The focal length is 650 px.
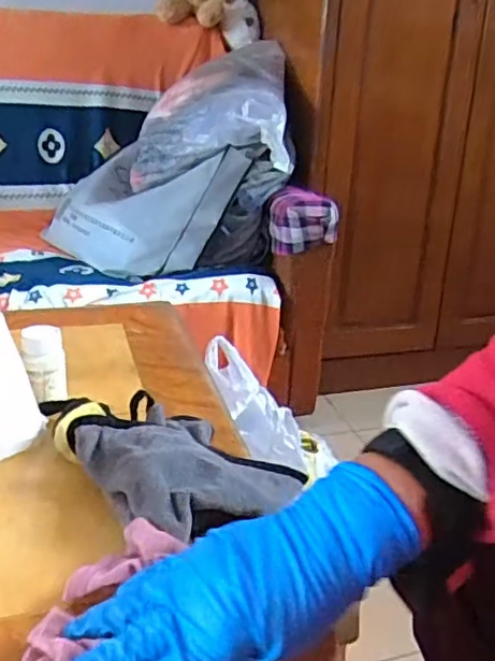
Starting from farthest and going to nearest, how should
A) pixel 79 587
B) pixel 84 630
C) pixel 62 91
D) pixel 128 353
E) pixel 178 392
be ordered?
1. pixel 62 91
2. pixel 128 353
3. pixel 178 392
4. pixel 79 587
5. pixel 84 630

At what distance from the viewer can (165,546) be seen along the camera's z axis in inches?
17.27

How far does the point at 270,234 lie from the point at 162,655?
3.744ft

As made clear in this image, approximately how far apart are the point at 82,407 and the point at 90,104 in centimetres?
121.5

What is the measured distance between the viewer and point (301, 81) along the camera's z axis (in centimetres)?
162.6

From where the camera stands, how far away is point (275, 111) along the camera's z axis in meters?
1.277

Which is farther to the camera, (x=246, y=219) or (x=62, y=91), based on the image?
(x=62, y=91)

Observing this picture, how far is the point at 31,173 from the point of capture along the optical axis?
1577mm

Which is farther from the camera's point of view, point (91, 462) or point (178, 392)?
point (178, 392)

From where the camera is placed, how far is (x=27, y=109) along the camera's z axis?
154.5 centimetres

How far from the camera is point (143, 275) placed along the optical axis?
130.8 centimetres

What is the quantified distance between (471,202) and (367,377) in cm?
61.5

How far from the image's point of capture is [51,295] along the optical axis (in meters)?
1.237

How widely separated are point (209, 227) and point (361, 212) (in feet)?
1.726

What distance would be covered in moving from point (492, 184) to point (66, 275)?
1225 millimetres

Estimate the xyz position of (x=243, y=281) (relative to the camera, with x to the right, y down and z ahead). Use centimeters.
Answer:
(-0.9, -10.2, 133.4)

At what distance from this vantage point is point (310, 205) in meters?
1.303

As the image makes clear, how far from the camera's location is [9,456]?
0.576 meters

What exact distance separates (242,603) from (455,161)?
159.3cm

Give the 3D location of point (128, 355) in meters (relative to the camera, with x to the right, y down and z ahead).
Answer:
(-0.142, 0.029, 0.779)

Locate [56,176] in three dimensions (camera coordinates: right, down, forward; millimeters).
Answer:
(-471, -379, 1593)

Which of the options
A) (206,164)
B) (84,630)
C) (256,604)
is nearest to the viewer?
(256,604)

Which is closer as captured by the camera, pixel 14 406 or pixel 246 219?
pixel 14 406
